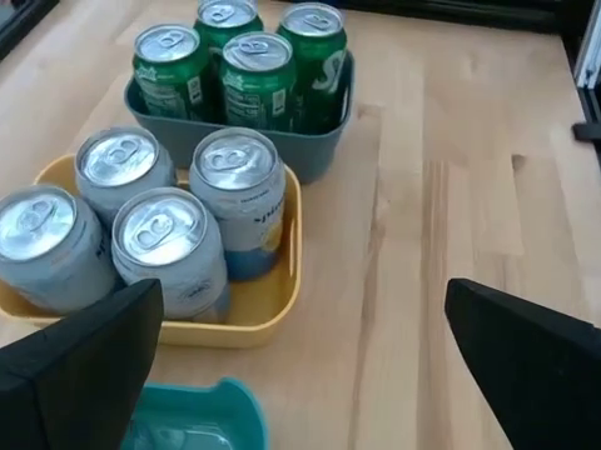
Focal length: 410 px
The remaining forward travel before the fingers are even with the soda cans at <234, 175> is 0.16 m.
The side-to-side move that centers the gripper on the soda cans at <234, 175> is 0.04 m to the left.
